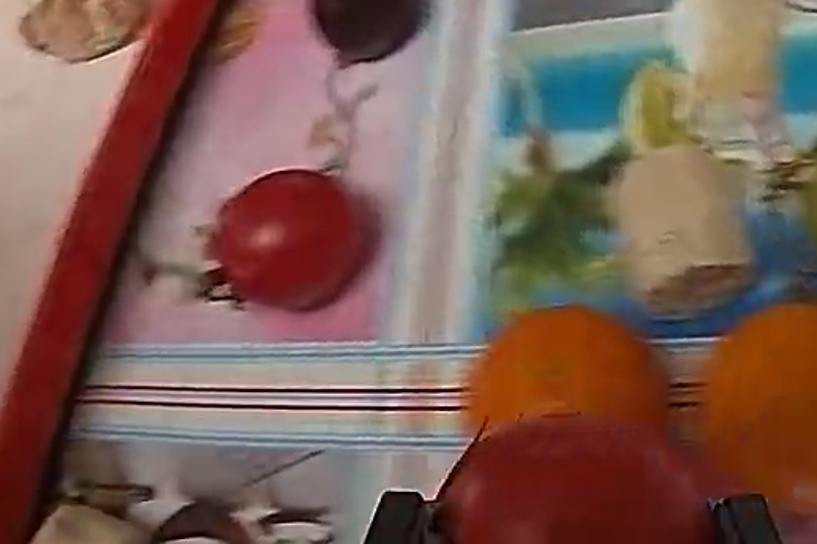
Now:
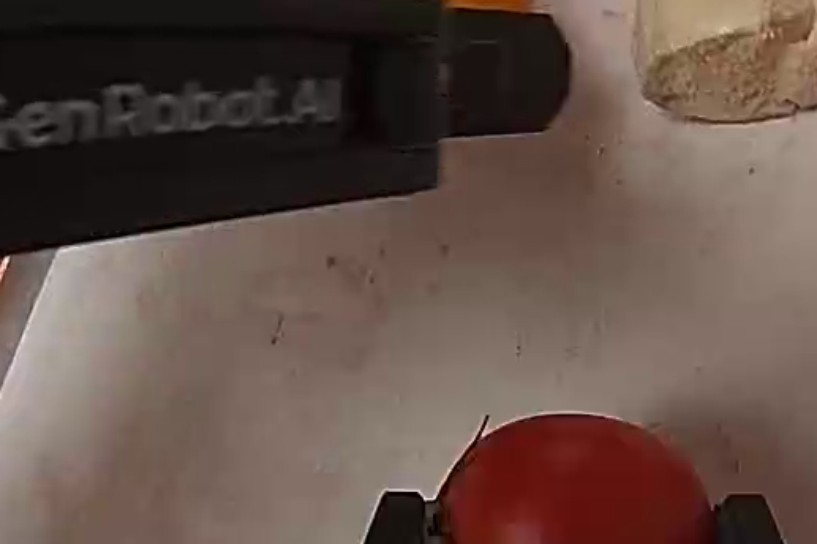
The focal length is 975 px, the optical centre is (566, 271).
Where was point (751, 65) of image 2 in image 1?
[71, 18]
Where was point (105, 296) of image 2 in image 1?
out of view
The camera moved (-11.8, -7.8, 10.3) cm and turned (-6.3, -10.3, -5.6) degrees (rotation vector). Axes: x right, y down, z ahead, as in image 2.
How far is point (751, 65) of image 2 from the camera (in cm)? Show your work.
Same point in image 1: (71, 18)
Lens distortion: too large to triangulate
Estimated depth ~ 15.4 cm
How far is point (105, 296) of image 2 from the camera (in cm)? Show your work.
Same point in image 1: out of view, so can't triangulate
Estimated depth ~ 20.6 cm
